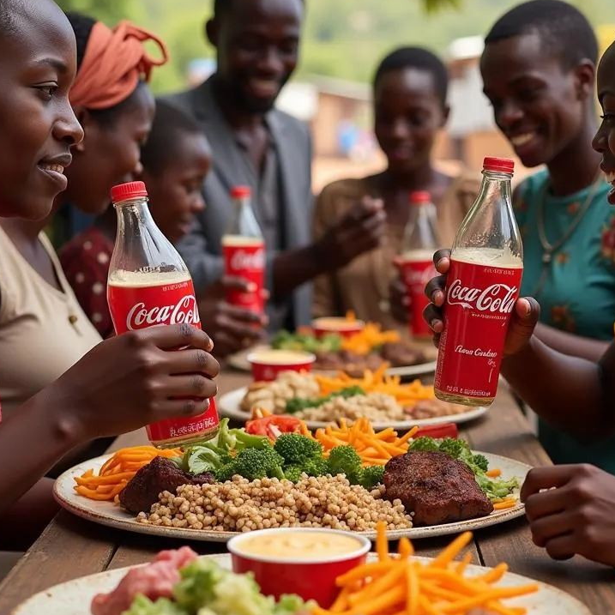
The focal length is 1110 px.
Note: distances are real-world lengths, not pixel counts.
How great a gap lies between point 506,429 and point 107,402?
168cm

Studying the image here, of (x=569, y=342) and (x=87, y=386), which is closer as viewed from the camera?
(x=87, y=386)

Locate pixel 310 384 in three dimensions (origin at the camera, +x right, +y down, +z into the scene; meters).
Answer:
(0.01, 0.26, 3.72)

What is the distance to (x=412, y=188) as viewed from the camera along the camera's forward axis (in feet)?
20.7

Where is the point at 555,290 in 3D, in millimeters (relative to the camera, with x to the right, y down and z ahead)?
(950, -66, 4245)

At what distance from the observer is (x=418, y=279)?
15.9 feet

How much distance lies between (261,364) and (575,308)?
47.4 inches

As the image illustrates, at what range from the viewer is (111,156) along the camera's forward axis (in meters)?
4.12

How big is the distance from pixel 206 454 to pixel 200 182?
2564 millimetres

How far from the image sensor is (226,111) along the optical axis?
21.1 ft

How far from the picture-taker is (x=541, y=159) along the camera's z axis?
4468 millimetres

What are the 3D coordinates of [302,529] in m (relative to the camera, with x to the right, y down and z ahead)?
(-0.01, 0.39, 1.97)

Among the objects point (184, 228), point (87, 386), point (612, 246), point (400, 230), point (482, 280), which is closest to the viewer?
point (87, 386)

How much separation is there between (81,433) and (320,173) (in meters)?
48.5

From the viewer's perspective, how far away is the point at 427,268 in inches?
190

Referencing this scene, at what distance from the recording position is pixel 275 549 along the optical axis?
6.14 ft

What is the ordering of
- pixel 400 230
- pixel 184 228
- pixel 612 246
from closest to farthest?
pixel 612 246, pixel 184 228, pixel 400 230

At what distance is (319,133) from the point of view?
254ft

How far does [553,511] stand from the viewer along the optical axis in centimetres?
210

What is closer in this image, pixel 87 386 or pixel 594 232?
pixel 87 386

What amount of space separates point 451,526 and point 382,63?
4534 mm

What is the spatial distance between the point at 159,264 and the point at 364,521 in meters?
0.83
